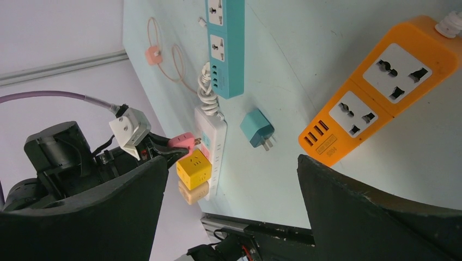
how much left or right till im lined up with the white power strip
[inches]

1.7 inches left.

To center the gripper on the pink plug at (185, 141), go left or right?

Left.

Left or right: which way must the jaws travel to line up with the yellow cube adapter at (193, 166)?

Left.

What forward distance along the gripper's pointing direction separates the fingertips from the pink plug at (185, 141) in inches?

7.8 inches.

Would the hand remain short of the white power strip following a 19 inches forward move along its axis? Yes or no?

No.

